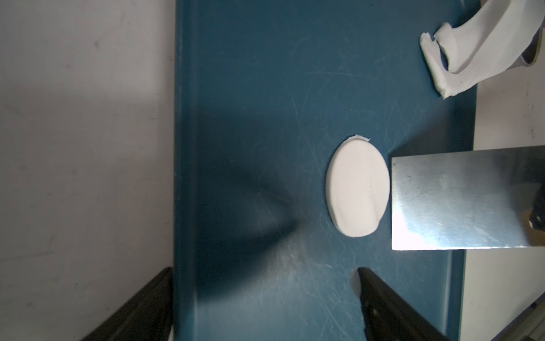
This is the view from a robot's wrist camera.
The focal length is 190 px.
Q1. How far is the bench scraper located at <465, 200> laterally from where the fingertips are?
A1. Right by 0.143 meters

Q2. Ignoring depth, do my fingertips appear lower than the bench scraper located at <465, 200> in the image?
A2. Yes

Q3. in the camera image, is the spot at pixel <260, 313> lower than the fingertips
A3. Yes

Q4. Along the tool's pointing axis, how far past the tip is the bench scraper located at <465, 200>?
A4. 0.051 meters

